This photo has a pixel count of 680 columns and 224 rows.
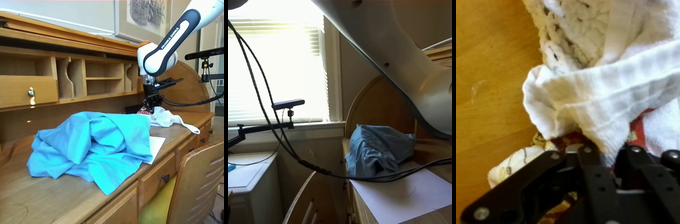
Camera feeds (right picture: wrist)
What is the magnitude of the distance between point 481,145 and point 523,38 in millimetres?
130

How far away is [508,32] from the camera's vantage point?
0.622ft

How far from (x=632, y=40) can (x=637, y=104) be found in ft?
0.13

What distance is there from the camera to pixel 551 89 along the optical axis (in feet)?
0.43

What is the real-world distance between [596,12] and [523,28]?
66 mm

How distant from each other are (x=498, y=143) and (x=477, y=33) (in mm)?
114

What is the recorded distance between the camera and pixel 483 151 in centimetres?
25.4

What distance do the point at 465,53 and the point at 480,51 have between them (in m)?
0.02

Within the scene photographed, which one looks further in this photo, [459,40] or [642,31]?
[459,40]

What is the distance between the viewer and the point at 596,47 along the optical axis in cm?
15.3

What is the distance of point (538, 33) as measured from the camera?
0.606 ft

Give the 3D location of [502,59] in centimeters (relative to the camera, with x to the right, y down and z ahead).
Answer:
(-5.8, -4.7, 20.1)

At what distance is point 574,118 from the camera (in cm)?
12.9

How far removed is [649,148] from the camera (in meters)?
0.14

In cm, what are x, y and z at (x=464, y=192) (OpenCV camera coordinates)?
(-13.5, 10.5, 29.1)

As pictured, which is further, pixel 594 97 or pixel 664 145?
pixel 664 145

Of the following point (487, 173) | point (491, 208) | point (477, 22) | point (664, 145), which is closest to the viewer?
point (491, 208)

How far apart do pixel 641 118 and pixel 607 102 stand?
0.110 ft

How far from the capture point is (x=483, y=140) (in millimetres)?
247

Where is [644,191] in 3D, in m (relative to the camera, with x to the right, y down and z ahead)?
(0.032, 0.033, 0.096)

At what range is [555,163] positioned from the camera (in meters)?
0.11

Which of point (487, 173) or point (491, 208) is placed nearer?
point (491, 208)

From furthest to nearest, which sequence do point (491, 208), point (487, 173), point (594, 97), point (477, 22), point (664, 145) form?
1. point (487, 173)
2. point (477, 22)
3. point (664, 145)
4. point (594, 97)
5. point (491, 208)
